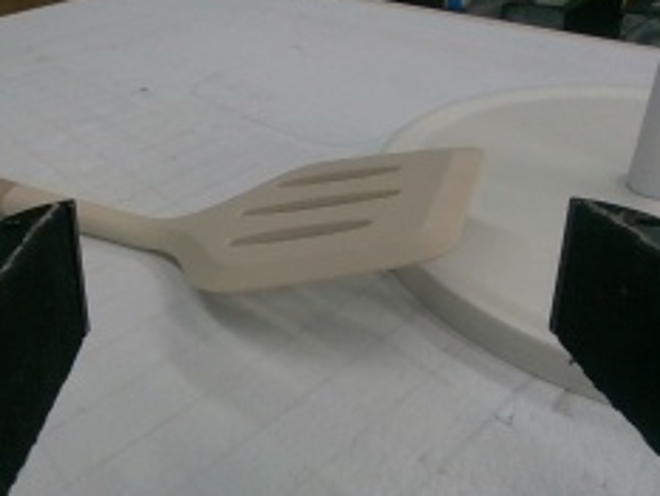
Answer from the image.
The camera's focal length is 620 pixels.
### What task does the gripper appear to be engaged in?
Apparently handling a spatula

### delta depth the spatula near (222, 219) vs point (531, 347)?
0.033 metres

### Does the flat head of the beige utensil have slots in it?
Yes, it does.

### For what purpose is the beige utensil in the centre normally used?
Flipping or lifting food

### Determine the distance from point (188, 199) to the spatula near (222, 219).
0.058 metres

